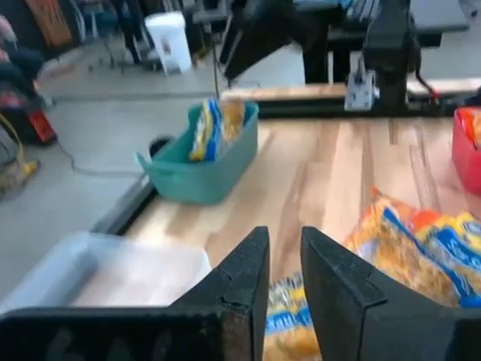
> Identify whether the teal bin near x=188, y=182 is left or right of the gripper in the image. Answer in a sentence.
Relative to the end effector, the teal bin near x=188, y=182 falls on the left.
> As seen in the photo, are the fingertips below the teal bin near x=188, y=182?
Yes.
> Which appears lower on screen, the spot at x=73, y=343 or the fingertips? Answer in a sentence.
The spot at x=73, y=343 is lower in the picture.
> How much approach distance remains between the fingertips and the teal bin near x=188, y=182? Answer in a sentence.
Looking down the gripper's axis, the fingertips are behind the teal bin near x=188, y=182 by 13.1 in.
